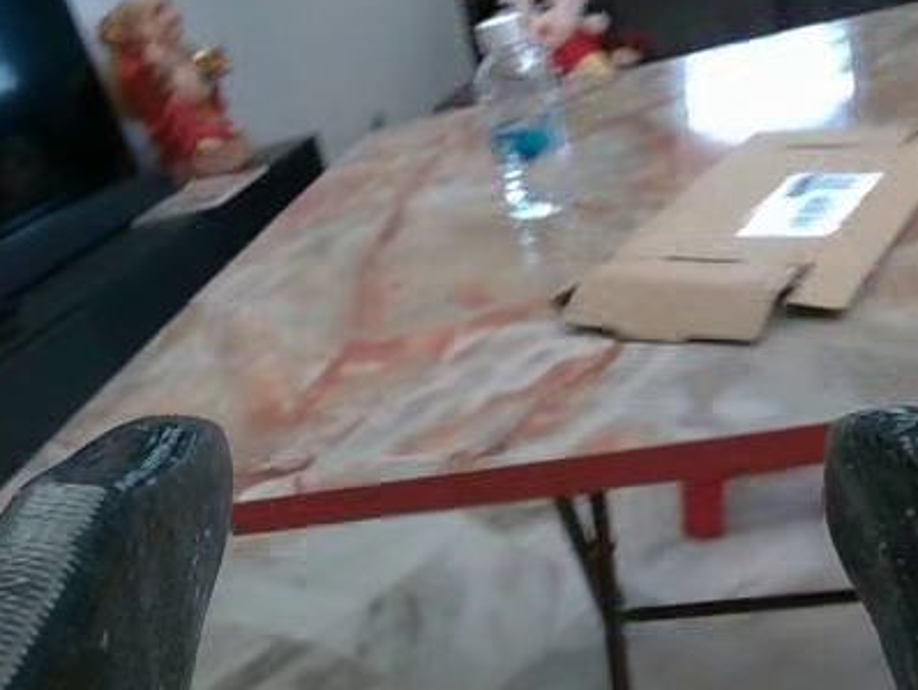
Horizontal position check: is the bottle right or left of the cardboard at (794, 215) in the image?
Left.

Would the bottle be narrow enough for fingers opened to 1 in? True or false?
False.

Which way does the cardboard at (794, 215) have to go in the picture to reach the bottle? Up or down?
Up.

